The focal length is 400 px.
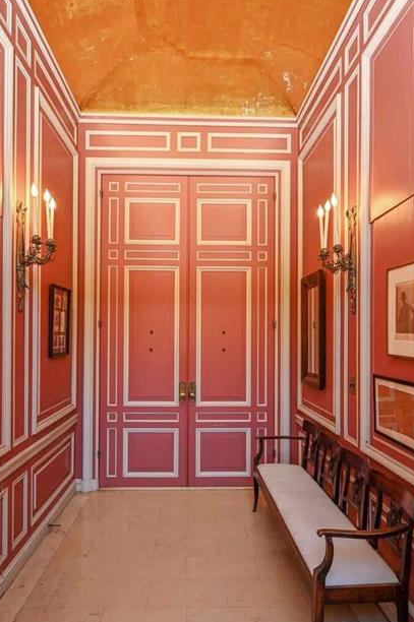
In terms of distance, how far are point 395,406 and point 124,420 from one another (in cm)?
262

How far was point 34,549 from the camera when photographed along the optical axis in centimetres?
273

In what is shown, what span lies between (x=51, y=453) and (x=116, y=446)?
0.85 m

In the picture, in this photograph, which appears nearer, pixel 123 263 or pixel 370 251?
pixel 370 251

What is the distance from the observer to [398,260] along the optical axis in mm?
2213

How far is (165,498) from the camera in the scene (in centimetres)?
368

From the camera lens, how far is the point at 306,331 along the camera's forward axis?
366cm

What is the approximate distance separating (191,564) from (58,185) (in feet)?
10.4

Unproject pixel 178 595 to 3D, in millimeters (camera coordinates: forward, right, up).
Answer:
(2286, -169, -1691)

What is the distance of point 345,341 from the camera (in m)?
2.87

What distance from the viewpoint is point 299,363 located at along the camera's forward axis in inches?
155

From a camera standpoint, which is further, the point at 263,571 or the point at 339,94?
the point at 339,94

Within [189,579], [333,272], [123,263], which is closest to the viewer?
[189,579]

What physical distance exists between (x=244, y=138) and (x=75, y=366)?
2857 millimetres

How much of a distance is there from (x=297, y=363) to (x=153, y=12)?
10.8 feet

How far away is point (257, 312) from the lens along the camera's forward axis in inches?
160

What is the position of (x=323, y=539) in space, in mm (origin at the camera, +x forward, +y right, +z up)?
(2076, 620, -1212)

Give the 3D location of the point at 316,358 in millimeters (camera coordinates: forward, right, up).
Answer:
(3397, 931, -406)

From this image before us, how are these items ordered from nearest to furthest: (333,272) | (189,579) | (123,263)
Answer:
(189,579), (333,272), (123,263)

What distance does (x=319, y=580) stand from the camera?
178 centimetres

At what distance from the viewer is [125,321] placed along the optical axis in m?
3.99

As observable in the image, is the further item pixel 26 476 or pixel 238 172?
pixel 238 172

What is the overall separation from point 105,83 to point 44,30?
866mm
